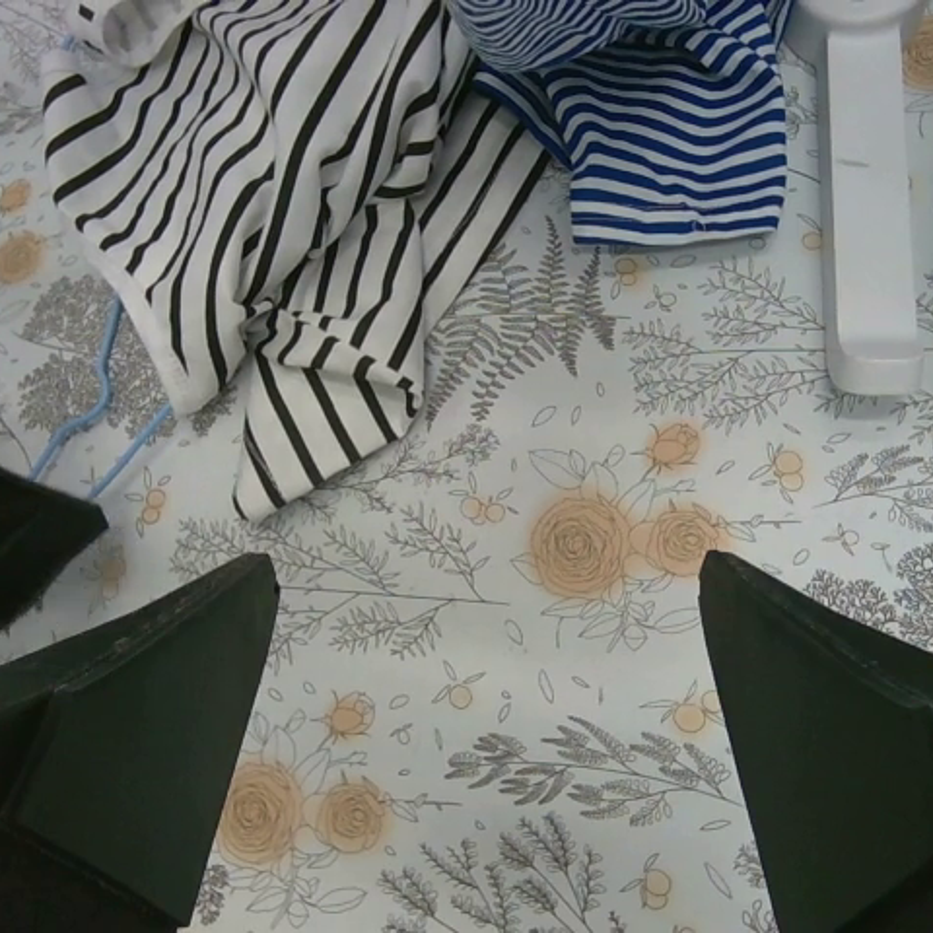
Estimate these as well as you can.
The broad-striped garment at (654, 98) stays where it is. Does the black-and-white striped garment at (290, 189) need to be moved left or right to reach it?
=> right
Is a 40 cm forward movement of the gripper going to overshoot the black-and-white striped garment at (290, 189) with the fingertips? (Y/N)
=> Y
